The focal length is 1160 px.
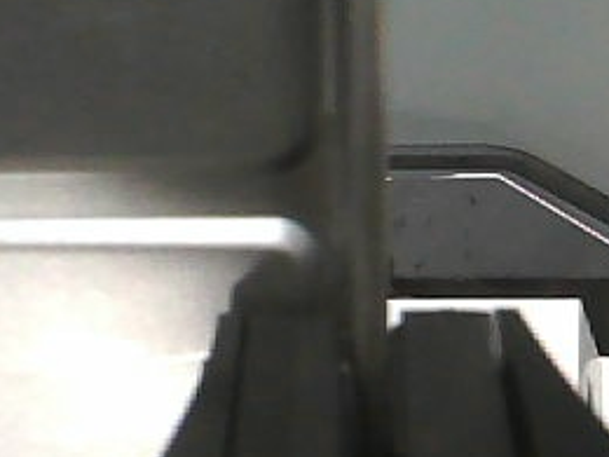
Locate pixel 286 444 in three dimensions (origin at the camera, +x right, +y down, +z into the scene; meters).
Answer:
(-0.001, 0.015, 0.083)

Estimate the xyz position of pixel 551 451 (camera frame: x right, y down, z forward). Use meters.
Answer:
(0.018, 0.016, 0.086)

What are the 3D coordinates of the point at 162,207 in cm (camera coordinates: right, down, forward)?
(-1.7, -0.3, 13.6)

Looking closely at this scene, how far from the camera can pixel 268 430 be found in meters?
0.08

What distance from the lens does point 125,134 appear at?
13.0 centimetres

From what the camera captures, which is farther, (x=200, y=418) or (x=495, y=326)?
(x=495, y=326)

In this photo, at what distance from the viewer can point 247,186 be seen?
0.14 meters

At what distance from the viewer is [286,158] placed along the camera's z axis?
13.5cm

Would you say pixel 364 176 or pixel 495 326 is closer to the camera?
pixel 495 326

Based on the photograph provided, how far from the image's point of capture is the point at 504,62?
3.234 feet

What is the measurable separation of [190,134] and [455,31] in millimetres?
879

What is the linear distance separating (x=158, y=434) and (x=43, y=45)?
0.163 feet

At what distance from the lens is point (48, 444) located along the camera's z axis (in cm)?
15.3

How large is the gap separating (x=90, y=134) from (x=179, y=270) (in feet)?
0.07

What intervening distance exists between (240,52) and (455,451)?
0.172 feet

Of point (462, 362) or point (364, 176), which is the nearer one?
point (462, 362)

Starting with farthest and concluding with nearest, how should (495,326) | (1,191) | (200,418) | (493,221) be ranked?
(493,221)
(1,191)
(495,326)
(200,418)

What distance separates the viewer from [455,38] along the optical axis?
98.7cm

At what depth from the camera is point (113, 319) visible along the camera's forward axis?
144 millimetres

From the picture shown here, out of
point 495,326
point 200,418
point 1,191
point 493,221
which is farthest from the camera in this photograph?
point 493,221

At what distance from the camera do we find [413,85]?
104.3 centimetres

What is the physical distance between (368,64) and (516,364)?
49 millimetres

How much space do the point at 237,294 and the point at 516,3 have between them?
830mm
